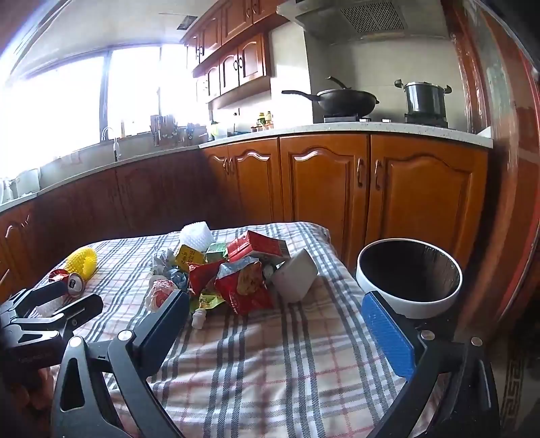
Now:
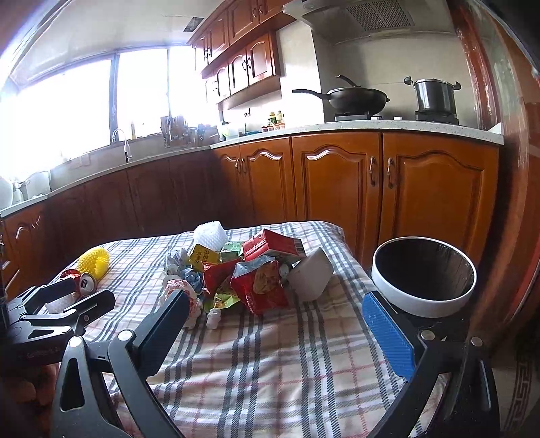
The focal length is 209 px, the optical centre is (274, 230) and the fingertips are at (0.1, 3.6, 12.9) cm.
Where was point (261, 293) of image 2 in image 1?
[245, 294]
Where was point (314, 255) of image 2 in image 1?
[298, 257]
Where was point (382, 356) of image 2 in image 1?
[365, 357]
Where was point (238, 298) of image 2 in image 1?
[222, 298]
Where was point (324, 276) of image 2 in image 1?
[308, 277]
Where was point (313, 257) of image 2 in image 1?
[297, 259]
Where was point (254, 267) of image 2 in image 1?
[239, 267]
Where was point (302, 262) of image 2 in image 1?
[286, 264]
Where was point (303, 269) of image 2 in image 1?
[287, 270]
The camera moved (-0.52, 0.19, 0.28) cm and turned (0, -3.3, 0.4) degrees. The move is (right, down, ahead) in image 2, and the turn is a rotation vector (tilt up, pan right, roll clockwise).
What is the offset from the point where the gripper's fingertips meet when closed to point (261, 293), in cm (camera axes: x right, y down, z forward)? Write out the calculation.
Same point in image 1: (245, 294)
Lens distortion: small
With the camera's turn undone = (245, 294) rotated by (0, 3.3, -0.4) degrees = (258, 294)
Shift in x = 258 - 261 = -3 px, too small to triangulate
Estimated depth ≈ 24.9 cm
Right of the camera ≈ -1.6 cm
Down from the camera ≈ 7.7 cm
Offset = (right, down, depth) - fingertips = (-1.6, 7.7, 24.9) - (0.1, 3.6, 12.9) = (-1.7, 4.1, 12.0) cm
Between the fingers? no
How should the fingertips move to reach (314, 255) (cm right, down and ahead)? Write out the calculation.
Same point in image 1: (298, 257)
Lens distortion: small
With the camera's turn undone = (298, 257) rotated by (0, 3.3, -0.4) degrees = (310, 257)
Shift in x = 310 - 314 = -4 px, too small to triangulate
Estimated depth ≈ 30.0 cm
Right of the camera = (x - centre x) * depth / focal length = (314 - 274) * 30.0 / 209 = 5.7 cm
Down from the camera = (y - centre y) * depth / focal length = (255 - 230) * 30.0 / 209 = 3.6 cm
Offset = (right, down, depth) - fingertips = (5.7, 3.6, 30.0) - (0.1, 3.6, 12.9) = (5.6, 0.0, 17.1) cm
Between the fingers? no
